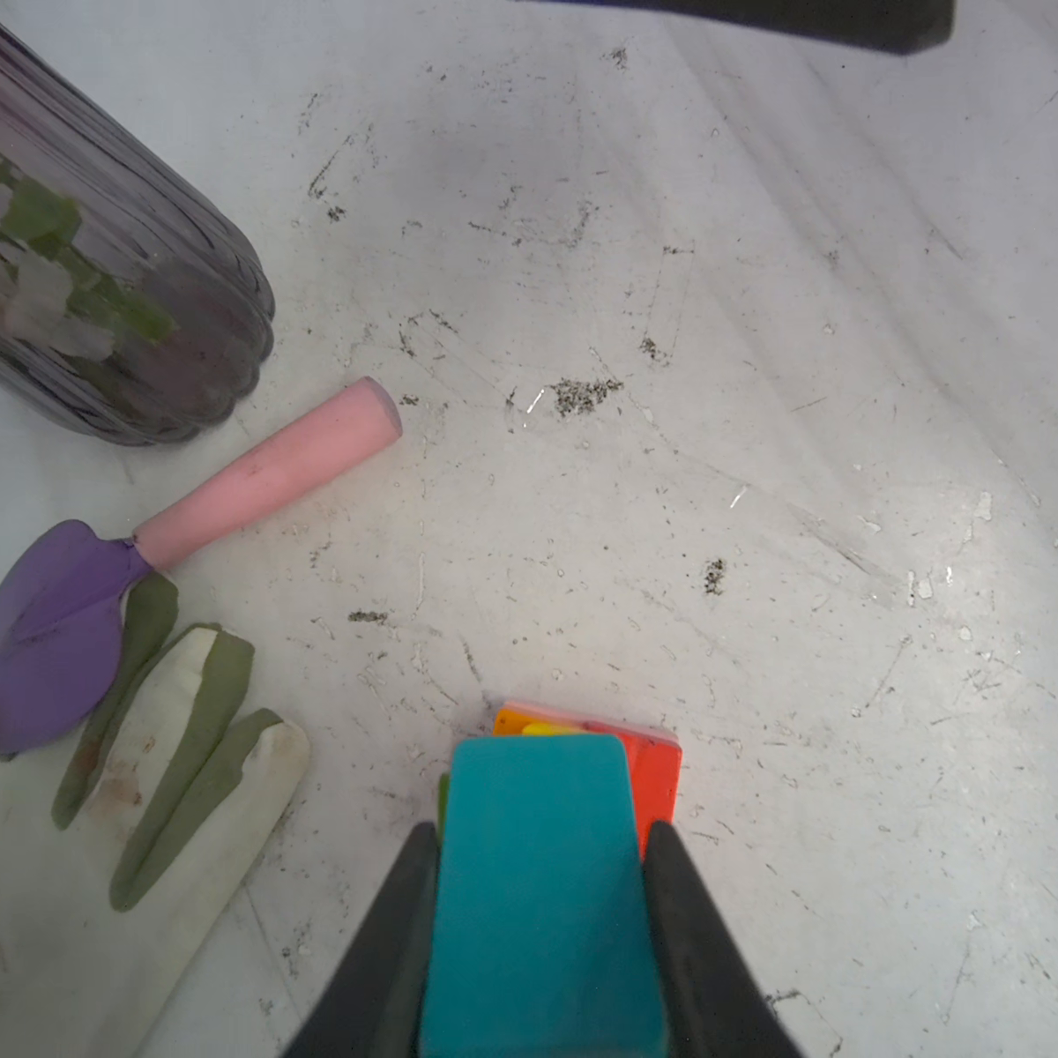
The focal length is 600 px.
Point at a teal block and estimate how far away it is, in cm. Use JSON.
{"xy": [529, 795], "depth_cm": 9.1}
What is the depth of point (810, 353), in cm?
23.2
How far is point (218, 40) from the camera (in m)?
0.302
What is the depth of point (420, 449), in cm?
24.3
